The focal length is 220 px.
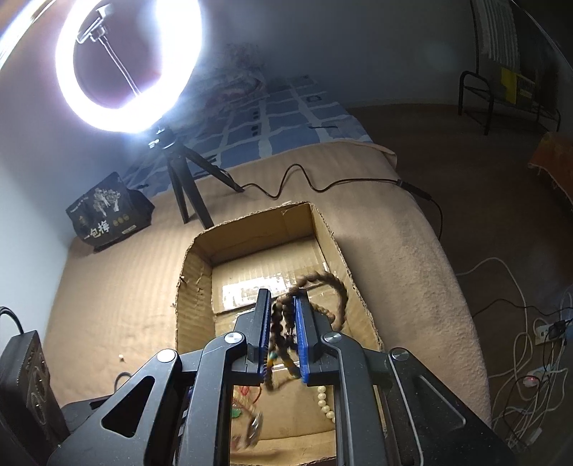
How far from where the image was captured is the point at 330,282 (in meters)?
0.120

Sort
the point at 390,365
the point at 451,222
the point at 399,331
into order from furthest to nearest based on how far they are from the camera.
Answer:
the point at 451,222
the point at 399,331
the point at 390,365

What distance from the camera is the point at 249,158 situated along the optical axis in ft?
1.641

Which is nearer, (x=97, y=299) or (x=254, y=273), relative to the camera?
(x=254, y=273)

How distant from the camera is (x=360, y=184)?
33.9cm

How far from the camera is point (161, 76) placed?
0.173 m

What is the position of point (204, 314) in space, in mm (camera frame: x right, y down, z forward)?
(-92, 91, 238)

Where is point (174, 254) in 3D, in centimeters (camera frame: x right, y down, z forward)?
(-18.8, 2.8, 35.2)

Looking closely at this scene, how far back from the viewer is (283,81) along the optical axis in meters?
1.045

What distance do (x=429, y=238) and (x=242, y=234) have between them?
0.251 meters

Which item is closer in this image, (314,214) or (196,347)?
(196,347)

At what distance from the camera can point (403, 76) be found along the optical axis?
3.446 feet

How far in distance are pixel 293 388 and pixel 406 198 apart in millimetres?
303

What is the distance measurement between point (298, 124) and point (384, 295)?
0.526 meters

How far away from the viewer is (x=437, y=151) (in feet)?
2.696

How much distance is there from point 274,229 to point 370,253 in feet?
0.410

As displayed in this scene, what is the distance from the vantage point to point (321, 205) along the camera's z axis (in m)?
0.329
